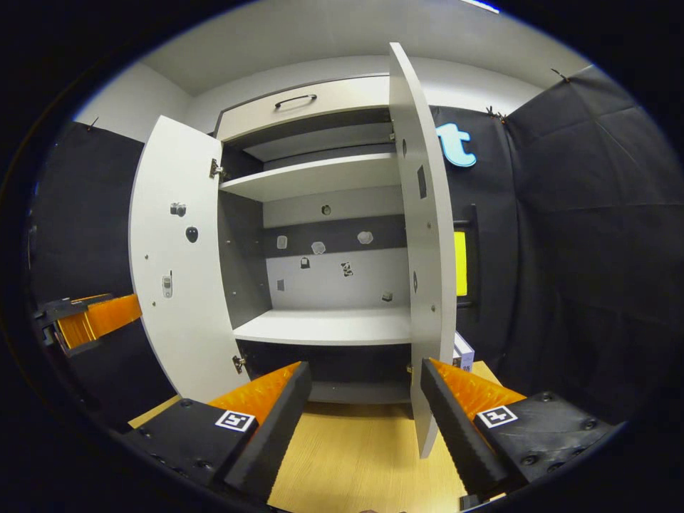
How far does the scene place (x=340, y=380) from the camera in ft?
1.869

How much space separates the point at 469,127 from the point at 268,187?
2.915ft

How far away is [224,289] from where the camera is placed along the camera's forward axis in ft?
1.812

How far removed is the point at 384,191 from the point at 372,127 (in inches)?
9.58

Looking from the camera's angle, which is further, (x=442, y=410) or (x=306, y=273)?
(x=306, y=273)

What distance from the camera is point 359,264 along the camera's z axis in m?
0.738

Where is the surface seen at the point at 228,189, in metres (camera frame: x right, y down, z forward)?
(-0.336, -0.221, 0.586)

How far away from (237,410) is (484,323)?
99.9 centimetres

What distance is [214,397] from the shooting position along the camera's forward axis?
394 millimetres

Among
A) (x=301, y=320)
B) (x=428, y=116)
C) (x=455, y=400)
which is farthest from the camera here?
(x=301, y=320)

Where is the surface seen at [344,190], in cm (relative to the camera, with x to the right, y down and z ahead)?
(0.6, -25.1, 74.0)

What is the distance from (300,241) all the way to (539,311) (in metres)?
1.043

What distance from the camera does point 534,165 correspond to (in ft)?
2.128

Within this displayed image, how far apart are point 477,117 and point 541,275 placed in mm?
866

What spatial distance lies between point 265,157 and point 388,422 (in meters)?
1.053

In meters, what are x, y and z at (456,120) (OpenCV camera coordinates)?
(0.489, -0.697, 0.754)

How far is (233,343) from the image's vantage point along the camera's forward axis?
530 millimetres

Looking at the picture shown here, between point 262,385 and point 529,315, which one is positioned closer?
point 262,385

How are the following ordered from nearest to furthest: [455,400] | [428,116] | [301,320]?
[455,400], [428,116], [301,320]

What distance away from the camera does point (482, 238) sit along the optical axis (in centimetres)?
78.3

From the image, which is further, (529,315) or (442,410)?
(529,315)

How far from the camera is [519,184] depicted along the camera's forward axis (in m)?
0.728

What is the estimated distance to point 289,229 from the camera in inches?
30.89
